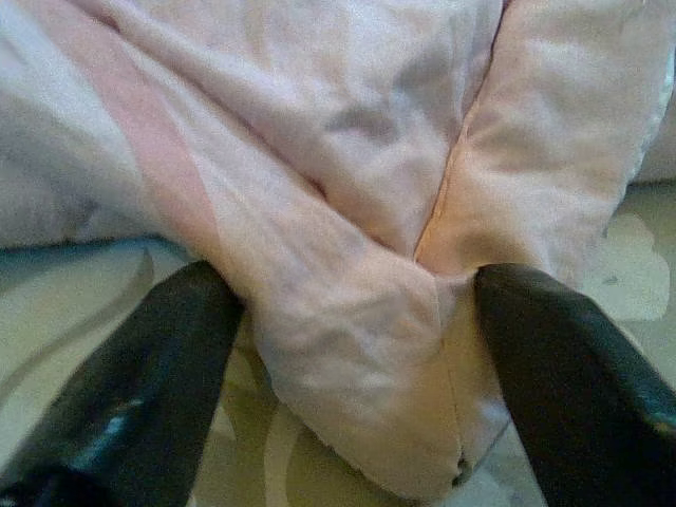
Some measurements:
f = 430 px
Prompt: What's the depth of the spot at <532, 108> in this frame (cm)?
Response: The depth is 10 centimetres.

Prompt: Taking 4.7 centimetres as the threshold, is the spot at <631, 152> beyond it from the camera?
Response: Yes

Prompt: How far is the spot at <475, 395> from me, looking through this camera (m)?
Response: Depth: 0.09 metres.

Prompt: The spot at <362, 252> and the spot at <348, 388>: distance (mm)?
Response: Roughly 29 millimetres in a straight line.

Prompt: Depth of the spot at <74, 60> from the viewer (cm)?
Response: Looks like 8 centimetres.

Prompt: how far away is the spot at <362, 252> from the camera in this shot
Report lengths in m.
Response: Roughly 0.09 metres.

